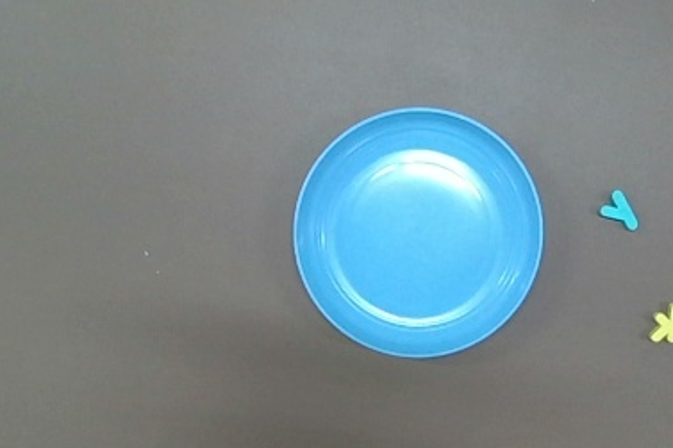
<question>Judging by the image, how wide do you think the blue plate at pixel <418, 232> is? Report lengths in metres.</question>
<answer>I'd estimate 0.200m.</answer>
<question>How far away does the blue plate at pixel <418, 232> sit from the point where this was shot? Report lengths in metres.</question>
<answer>Around 0.565m.</answer>
